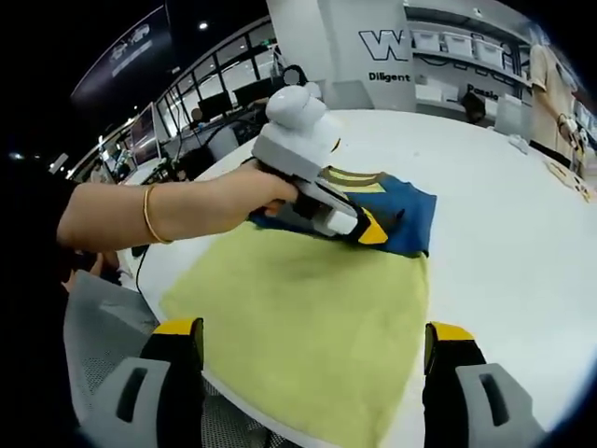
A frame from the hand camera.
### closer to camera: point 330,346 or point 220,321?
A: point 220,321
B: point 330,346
B

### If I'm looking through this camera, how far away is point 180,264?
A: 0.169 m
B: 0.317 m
B

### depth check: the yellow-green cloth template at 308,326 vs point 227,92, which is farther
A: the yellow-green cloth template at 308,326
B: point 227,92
B

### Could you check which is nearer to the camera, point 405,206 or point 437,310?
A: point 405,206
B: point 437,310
B

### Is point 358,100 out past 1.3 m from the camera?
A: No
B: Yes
B

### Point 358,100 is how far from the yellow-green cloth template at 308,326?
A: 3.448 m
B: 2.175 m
B

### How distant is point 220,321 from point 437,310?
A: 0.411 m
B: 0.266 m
B

